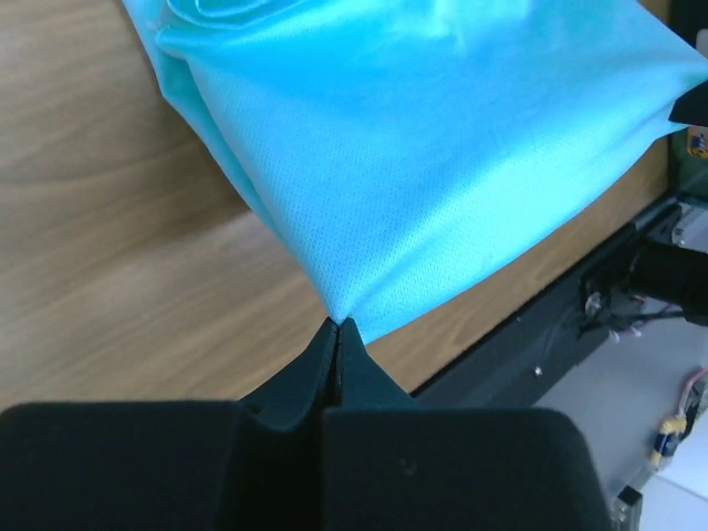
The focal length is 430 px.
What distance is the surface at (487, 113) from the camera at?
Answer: 0.177 metres
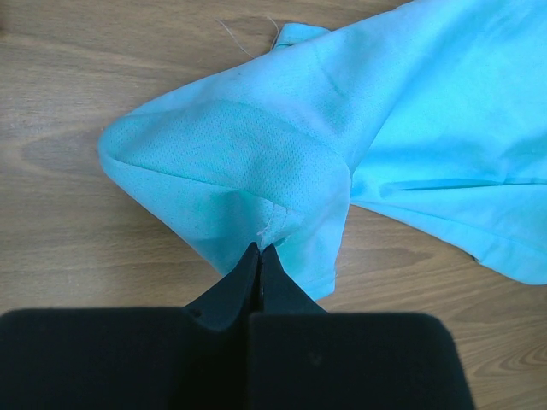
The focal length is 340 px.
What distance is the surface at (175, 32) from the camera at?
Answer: 0.183 metres
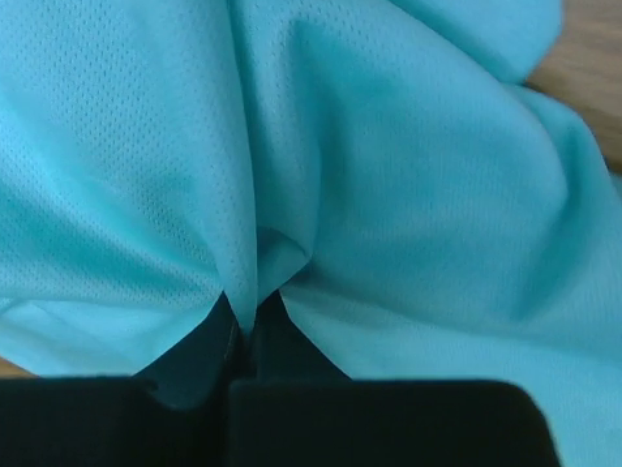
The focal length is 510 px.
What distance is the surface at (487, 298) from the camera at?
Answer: 0.139 metres
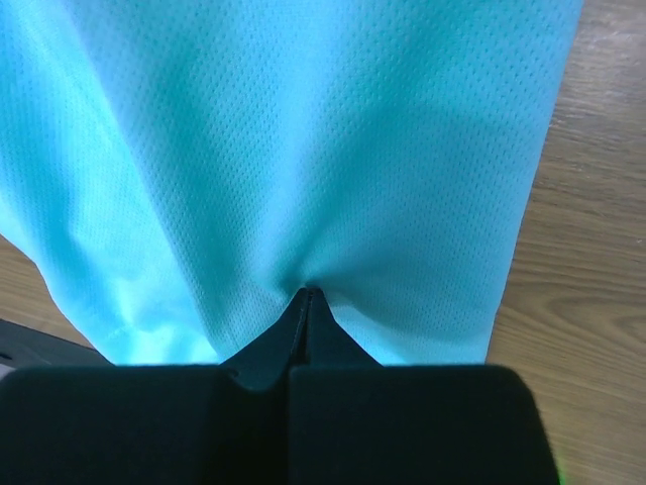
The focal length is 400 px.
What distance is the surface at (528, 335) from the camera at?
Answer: 0.138 metres
